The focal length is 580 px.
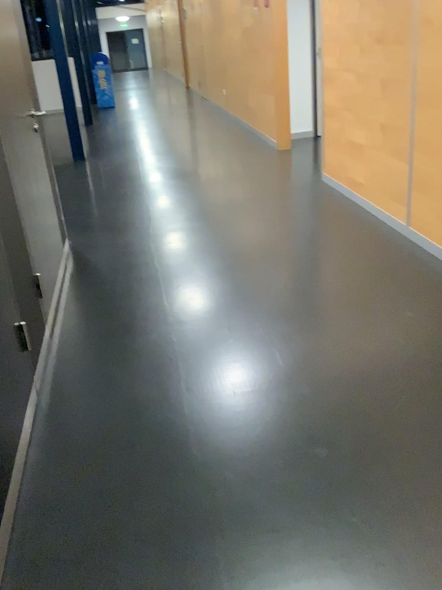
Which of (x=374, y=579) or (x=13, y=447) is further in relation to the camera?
(x=13, y=447)

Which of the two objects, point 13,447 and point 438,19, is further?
point 438,19

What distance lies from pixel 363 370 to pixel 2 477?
4.84ft

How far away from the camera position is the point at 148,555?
1737 millimetres

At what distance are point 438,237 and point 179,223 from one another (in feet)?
6.27

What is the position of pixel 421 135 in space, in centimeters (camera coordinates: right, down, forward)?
(118, -93, 342)

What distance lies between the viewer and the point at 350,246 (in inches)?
149

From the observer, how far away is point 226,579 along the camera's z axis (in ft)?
5.39

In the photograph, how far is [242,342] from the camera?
2.81m

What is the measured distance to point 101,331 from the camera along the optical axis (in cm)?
301

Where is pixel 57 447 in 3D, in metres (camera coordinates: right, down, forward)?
(-0.61, 0.57, 2.21)

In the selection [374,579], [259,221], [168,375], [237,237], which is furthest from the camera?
[259,221]

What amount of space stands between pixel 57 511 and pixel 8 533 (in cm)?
17

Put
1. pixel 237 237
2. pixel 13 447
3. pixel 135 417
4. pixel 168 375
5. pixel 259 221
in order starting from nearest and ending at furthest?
pixel 13 447
pixel 135 417
pixel 168 375
pixel 237 237
pixel 259 221

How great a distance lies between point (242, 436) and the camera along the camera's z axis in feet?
7.16

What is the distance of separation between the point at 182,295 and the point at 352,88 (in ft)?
7.20

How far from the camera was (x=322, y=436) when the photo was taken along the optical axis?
84.6 inches

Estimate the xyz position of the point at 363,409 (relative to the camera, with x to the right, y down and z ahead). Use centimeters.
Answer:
(55, 43, 227)

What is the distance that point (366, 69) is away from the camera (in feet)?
13.2

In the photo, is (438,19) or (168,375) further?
(438,19)

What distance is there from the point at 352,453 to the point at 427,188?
6.51ft

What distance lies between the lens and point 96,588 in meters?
1.66

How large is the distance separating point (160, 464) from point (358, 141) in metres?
3.13
